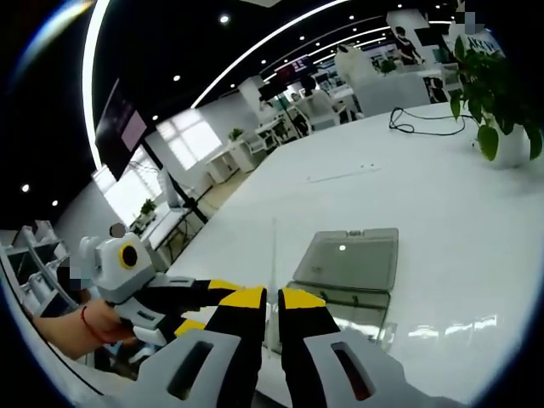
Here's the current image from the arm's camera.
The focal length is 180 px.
Input: Are the camera and the spot at pixel (375, 337) separated by more than 8 centimetres?
A: No B: Yes
Output: B
Input: How far into the scene is the spot at pixel (322, 226), counting from the camera?
A: 39.8 centimetres B: 85.8 centimetres
Output: A
Input: Compare the depth of the box at (348, 264) and the divider at (272, 256); which is closer to the camera?
A: the box B: the divider
Output: A
Input: Quick one: the spot at pixel (388, 135) or the spot at pixel (243, 133), which is farther out from the camera?
A: the spot at pixel (388, 135) B: the spot at pixel (243, 133)
Output: B
Input: For this image, determine the depth of the spot at pixel (181, 167).
A: 458.0 centimetres B: 248.6 centimetres
Output: A
Input: How far away from the viewer does the spot at pixel (307, 262) sit?
A: 16.0 centimetres B: 30.3 centimetres
Output: B
Input: what depth is the spot at pixel (293, 196) at
A: 29.1 centimetres B: 57.7 centimetres
Output: B
Input: how far is it the divider at (272, 256) to the box at (348, 264)
A: 31.6 centimetres B: 19.6 centimetres C: 12.2 centimetres
Output: B
